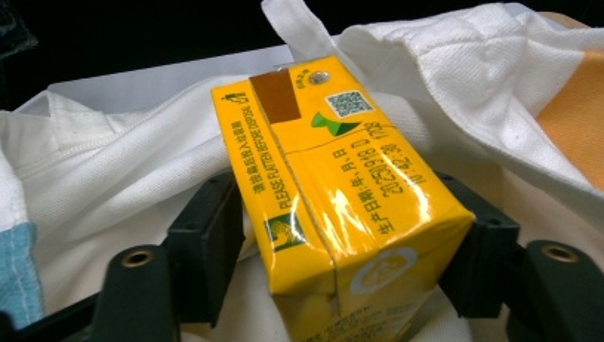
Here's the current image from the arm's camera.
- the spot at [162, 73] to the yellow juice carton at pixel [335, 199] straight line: 30.9 centimeters
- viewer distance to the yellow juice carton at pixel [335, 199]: 6.3 centimeters
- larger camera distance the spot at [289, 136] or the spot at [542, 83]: the spot at [542, 83]
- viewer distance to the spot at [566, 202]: 8.8 centimeters
